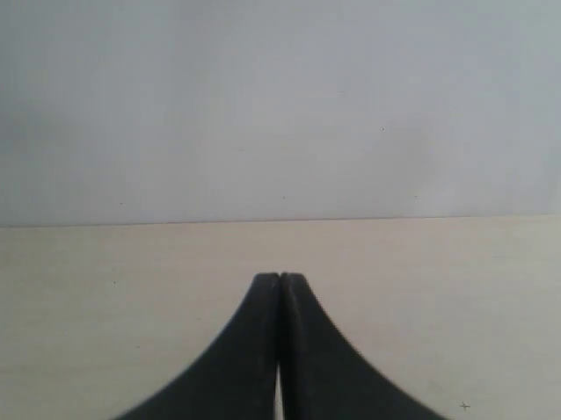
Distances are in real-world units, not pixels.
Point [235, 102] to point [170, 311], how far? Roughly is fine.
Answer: 12 in
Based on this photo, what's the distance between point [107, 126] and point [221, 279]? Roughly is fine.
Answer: 10 in
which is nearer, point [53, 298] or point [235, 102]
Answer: Point [53, 298]
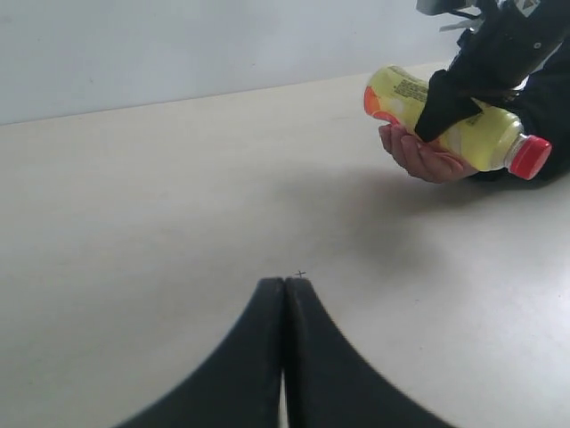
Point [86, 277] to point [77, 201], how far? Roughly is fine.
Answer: 4 in
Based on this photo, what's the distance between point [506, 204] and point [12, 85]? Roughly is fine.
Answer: 24 in
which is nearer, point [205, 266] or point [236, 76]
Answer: Point [205, 266]
